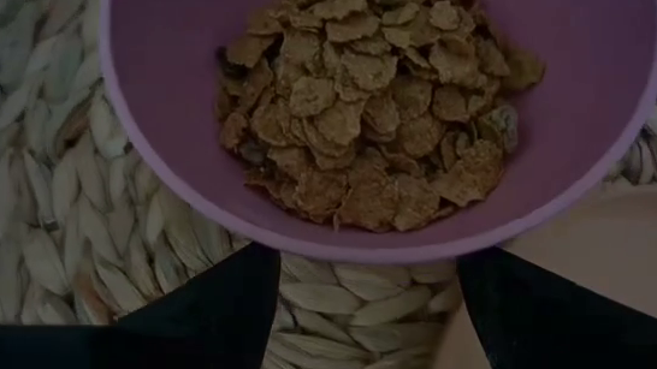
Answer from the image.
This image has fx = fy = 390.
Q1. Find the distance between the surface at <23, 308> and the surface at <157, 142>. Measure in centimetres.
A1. 12.3 cm

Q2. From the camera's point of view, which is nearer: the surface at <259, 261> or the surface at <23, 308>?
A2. The surface at <259, 261>

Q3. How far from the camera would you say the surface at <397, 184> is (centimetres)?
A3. 12.7 cm

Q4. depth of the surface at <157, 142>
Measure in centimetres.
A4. 8.8 cm

